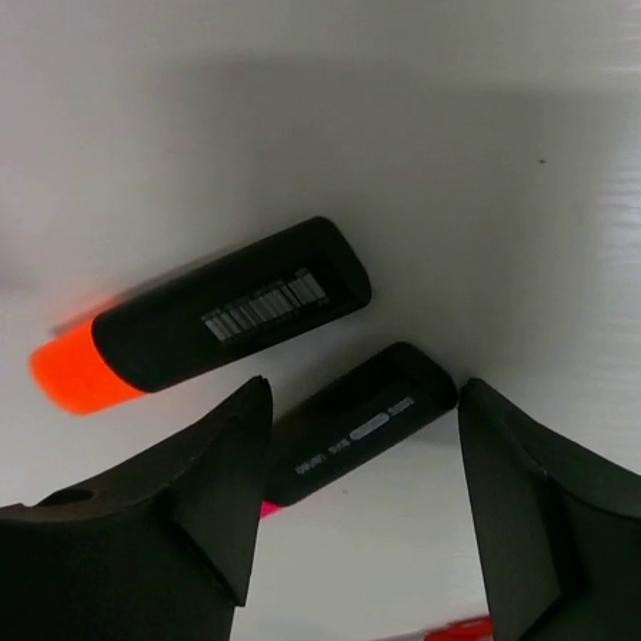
From the lens, the pink highlighter located at (386, 399) is about 13.9 cm away.
To line the gripper up with the pink highlighter located at (386, 399), it needs to move 0.5 cm to the right.
